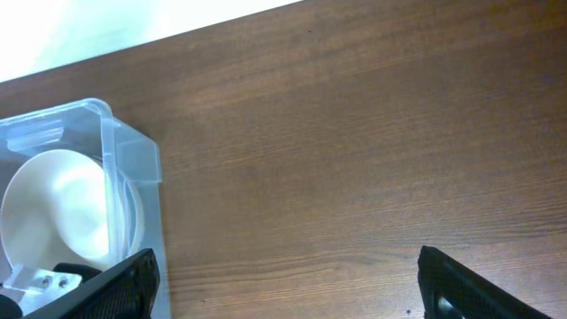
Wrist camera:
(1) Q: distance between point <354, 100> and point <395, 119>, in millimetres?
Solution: 66 mm.
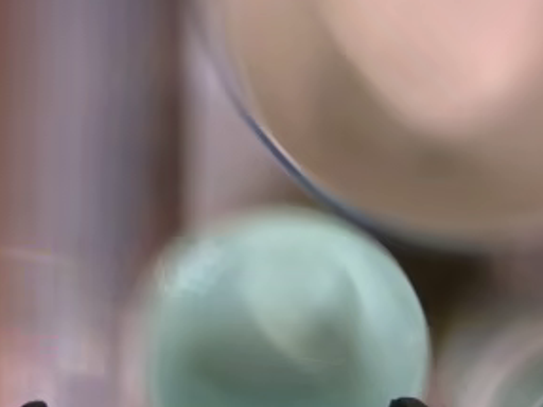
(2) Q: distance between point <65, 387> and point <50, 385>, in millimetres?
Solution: 8 mm.
